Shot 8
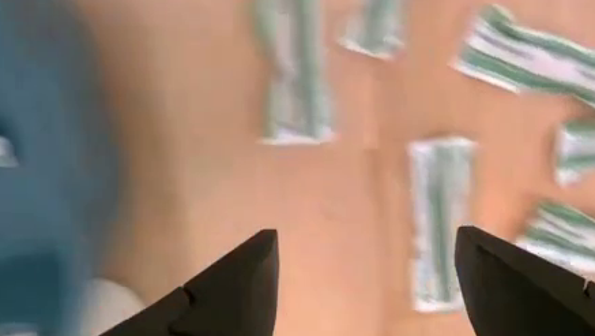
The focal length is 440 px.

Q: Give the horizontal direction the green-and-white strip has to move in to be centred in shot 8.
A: Left
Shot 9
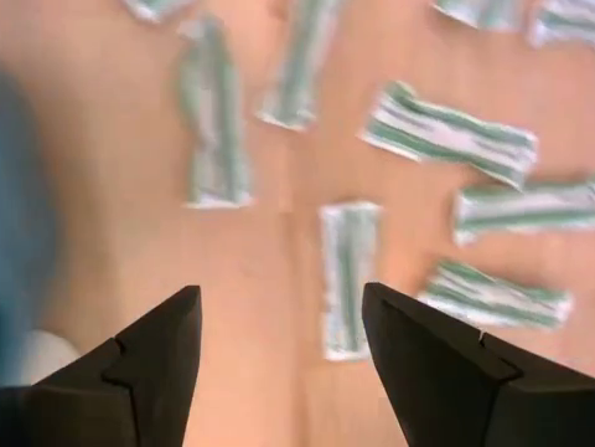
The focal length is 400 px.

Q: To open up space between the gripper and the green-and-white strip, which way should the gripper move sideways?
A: Left
